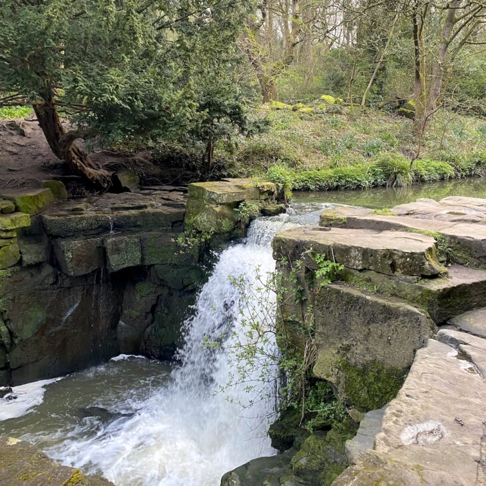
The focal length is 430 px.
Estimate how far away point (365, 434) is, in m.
2.209
